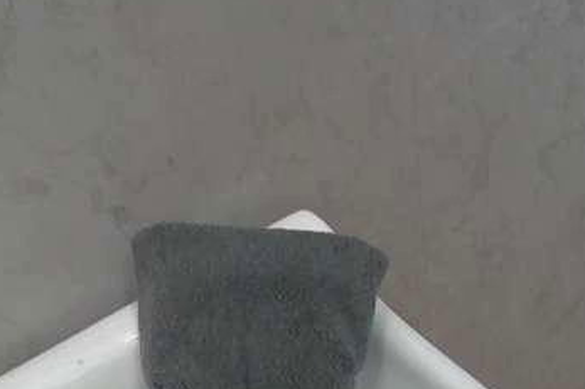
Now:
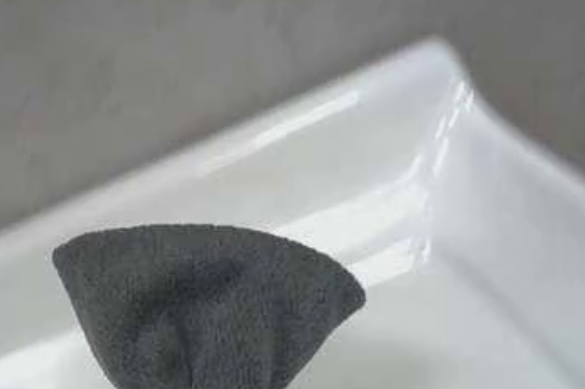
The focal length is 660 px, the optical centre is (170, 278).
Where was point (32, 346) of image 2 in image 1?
out of view
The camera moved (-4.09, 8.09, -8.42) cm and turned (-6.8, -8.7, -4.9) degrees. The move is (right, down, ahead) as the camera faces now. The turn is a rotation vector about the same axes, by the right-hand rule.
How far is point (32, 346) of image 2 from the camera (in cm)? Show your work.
Same point in image 1: out of view, so can't triangulate
Depth by eye ~ 37.5 cm
